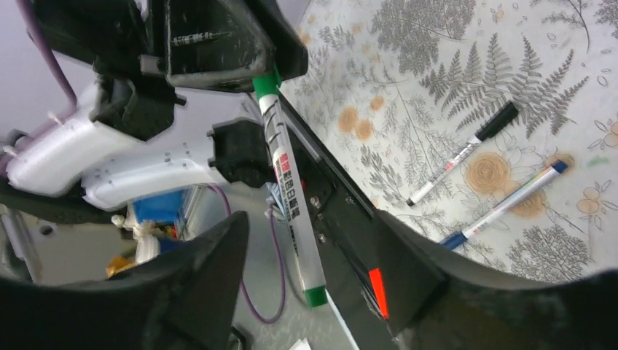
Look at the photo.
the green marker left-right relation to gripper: Left
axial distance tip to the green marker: 53 mm
